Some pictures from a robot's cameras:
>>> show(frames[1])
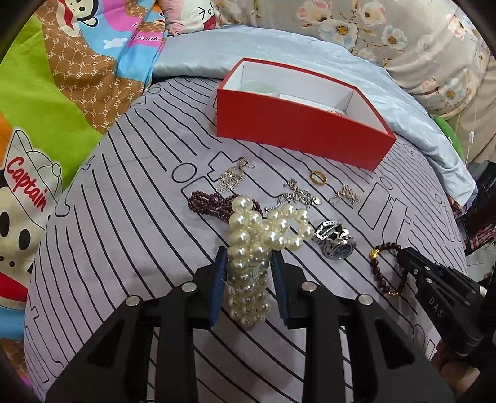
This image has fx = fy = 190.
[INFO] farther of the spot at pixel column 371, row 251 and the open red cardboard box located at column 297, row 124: The open red cardboard box located at column 297, row 124
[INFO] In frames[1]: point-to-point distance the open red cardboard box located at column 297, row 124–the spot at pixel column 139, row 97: 0.33 meters
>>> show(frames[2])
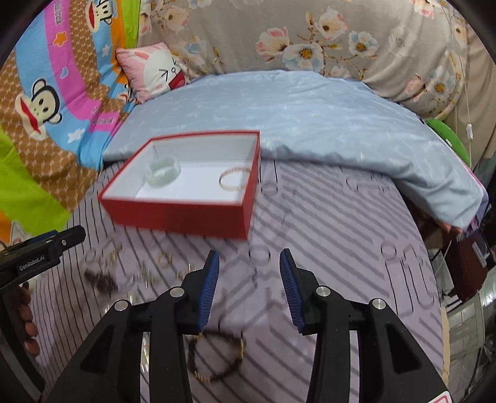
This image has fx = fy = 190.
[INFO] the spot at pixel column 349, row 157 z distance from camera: 0.32 meters
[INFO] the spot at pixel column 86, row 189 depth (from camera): 0.38 meters
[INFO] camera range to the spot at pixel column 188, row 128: 0.42 meters
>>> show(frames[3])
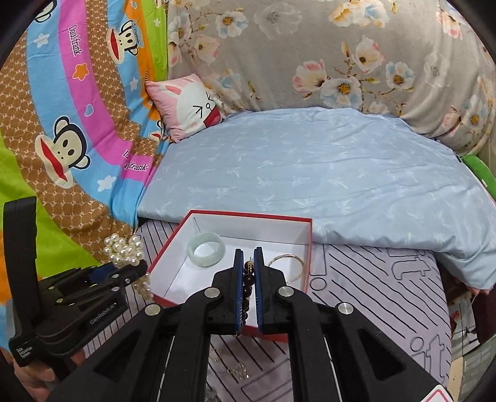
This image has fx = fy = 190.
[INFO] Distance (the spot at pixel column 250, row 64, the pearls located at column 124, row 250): 0.99 meters
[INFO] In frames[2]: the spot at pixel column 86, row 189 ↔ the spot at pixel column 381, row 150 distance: 0.74 meters
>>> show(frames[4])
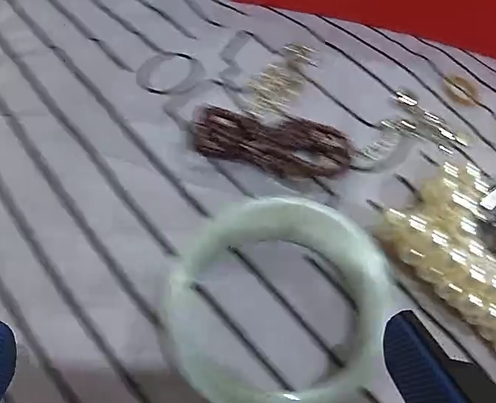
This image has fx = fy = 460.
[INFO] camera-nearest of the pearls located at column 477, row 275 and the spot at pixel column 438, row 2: The pearls located at column 477, row 275
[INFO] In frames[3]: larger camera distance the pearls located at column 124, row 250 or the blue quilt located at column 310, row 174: The blue quilt
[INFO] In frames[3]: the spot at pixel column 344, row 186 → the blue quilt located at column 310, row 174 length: 0.09 meters
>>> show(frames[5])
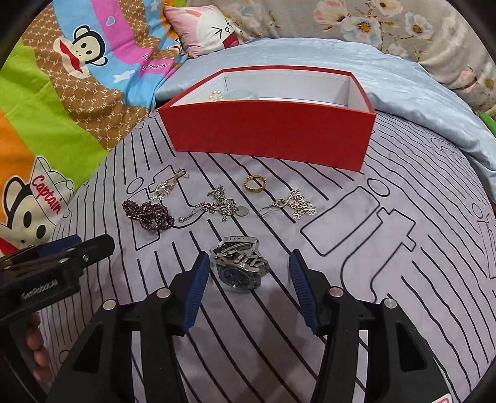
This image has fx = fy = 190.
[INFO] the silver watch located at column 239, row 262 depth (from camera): 0.12 meters
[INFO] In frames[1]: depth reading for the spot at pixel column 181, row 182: 0.18 meters
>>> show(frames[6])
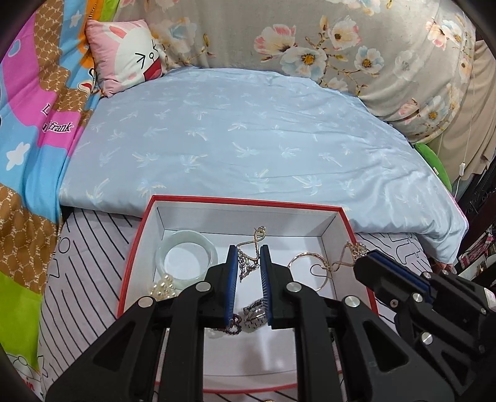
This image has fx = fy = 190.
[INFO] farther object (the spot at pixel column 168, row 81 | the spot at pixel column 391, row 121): The spot at pixel column 391, row 121
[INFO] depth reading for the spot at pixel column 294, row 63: 0.72 meters
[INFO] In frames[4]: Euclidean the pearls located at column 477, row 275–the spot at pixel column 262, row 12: 0.17 meters
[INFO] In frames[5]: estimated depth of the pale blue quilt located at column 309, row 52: 0.49 meters
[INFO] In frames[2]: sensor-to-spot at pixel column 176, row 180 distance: 0.34 meters
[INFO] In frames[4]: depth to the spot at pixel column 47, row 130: 0.17 meters
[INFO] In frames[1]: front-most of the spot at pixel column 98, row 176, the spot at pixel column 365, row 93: The spot at pixel column 98, row 176
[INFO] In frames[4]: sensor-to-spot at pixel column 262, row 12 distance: 0.23 meters
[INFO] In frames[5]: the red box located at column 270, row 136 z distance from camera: 0.18 meters
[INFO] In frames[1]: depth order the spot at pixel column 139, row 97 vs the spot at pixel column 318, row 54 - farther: The spot at pixel column 318, row 54
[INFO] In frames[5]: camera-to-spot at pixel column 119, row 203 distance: 0.19 meters
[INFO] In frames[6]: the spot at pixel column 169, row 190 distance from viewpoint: 0.24 meters
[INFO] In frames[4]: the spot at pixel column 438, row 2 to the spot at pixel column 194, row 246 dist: 0.19 meters
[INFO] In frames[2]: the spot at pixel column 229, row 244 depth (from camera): 0.24 meters
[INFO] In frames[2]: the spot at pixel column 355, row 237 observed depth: 0.23 meters
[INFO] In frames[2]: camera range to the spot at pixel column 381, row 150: 0.33 meters
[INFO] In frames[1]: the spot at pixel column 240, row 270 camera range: 0.09 meters
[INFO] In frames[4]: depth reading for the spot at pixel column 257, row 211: 0.15 meters
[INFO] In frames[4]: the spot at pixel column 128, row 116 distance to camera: 0.18 meters
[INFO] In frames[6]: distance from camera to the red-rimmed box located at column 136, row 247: 0.15 meters
